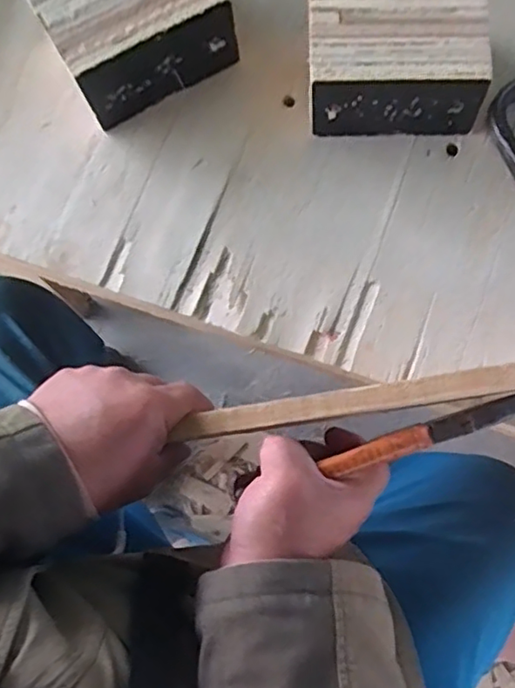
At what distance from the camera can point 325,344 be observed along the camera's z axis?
1.425ft

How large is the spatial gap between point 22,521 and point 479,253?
35.3cm

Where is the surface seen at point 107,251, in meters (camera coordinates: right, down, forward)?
(-0.109, -0.065, 0.473)

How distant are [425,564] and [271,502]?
0.207 meters

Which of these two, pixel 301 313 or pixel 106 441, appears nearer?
pixel 106 441

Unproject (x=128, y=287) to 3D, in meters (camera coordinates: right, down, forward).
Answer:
(-0.093, -0.038, 0.463)

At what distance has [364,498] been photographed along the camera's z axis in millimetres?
379

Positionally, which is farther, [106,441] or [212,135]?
[212,135]

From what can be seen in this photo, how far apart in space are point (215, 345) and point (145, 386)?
2.555ft

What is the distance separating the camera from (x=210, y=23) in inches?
18.33

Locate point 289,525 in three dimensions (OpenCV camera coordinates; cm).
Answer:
(1.9, 10.5, 33.5)

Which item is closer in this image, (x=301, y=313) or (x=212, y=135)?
(x=301, y=313)

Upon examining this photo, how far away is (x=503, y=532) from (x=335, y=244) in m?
0.285

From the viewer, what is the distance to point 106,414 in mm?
365

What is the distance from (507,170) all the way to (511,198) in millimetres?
20

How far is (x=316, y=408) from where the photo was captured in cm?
37.0

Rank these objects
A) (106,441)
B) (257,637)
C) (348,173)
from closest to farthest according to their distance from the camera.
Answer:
1. (257,637)
2. (106,441)
3. (348,173)

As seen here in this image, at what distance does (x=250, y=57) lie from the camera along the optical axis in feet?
1.702

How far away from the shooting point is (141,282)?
1.517ft

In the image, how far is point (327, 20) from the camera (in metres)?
0.444

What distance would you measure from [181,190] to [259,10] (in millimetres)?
168

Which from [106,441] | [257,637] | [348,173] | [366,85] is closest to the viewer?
[257,637]

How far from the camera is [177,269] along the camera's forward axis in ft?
1.519
